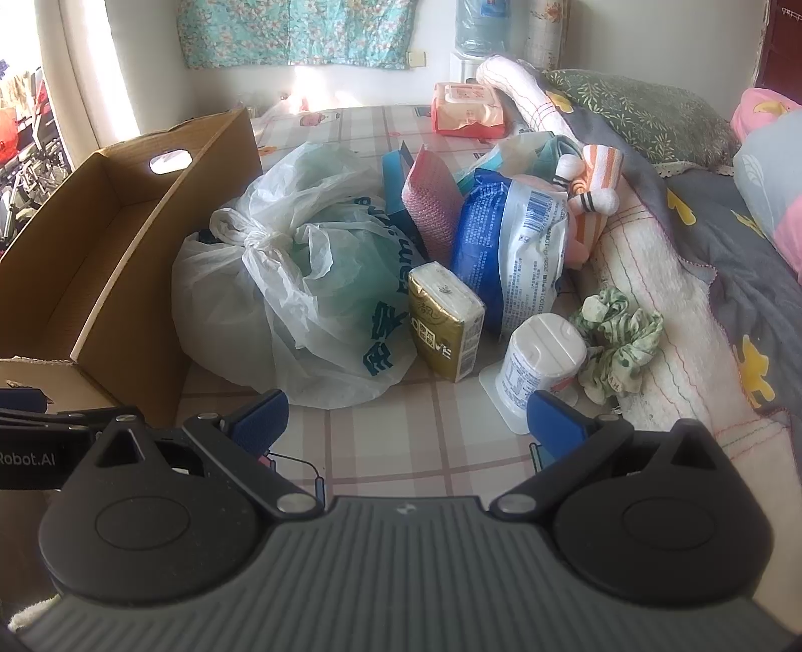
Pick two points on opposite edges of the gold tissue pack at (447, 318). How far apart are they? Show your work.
Physical span ≈ 8.5 cm
Edges: (442, 266), (454, 382)
Span in the image = √((454 - 442)² + (382 - 266)²) = 117 px
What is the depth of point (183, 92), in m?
1.532
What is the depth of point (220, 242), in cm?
27.8
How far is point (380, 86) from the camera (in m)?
1.759
